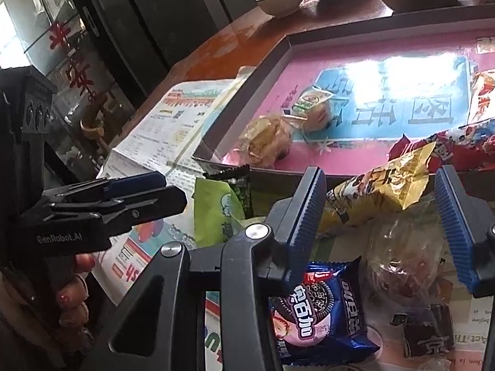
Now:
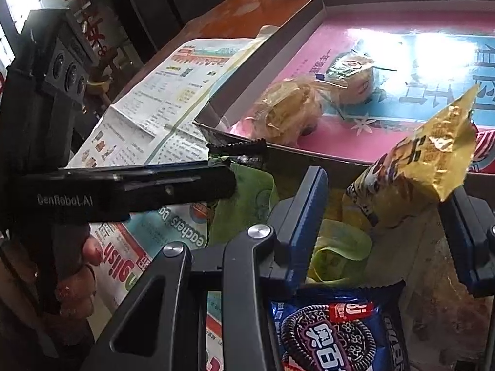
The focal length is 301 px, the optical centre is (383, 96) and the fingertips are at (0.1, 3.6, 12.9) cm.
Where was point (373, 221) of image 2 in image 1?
[344, 219]
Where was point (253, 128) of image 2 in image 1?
[239, 157]
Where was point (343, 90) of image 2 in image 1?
[305, 120]
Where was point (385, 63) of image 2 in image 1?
[341, 93]
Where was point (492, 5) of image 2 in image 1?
[435, 27]
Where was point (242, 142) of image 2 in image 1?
[231, 168]
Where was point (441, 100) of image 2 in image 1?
[384, 119]
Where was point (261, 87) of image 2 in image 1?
[244, 123]
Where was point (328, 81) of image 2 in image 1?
[293, 115]
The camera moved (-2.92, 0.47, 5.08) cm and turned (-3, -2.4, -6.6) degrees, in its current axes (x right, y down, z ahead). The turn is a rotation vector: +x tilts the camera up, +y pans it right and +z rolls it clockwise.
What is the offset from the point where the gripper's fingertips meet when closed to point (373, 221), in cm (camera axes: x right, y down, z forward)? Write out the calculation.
Same point in image 1: (344, 219)
Lens distortion: too large to triangulate
Estimated depth: about 12.1 cm
Right of the camera: about -0.4 cm
Down from the camera: about 5.4 cm
Offset = (right, down, depth) - fingertips = (-0.4, 5.4, 12.1) - (0.1, 3.6, 12.9) = (-0.5, 1.8, -0.8) cm
Between the fingers? maybe
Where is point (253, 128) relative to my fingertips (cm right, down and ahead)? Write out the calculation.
Same point in image 1: (239, 157)
Lens distortion: too large to triangulate
Estimated depth: about 18.7 cm
Right of the camera: about -8.7 cm
Down from the camera: about 2.1 cm
Offset = (right, down, depth) - fingertips = (-8.7, 2.1, 18.7) - (0.1, 3.6, 12.9) = (-8.8, -1.5, 5.8) cm
Between the fingers? no
